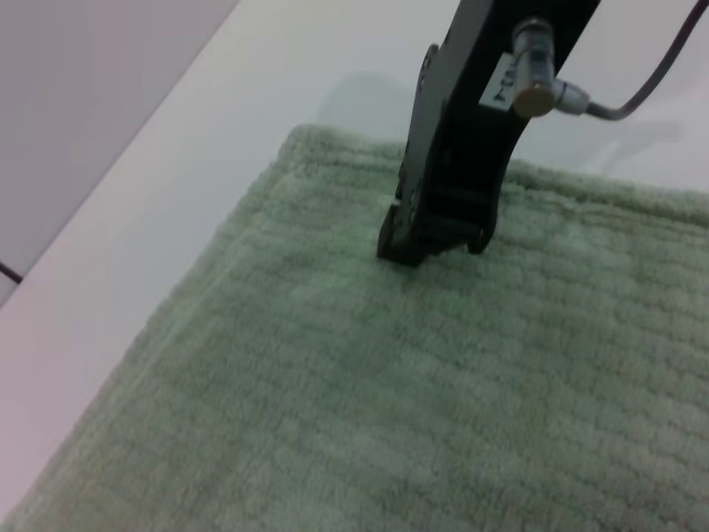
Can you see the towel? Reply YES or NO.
YES
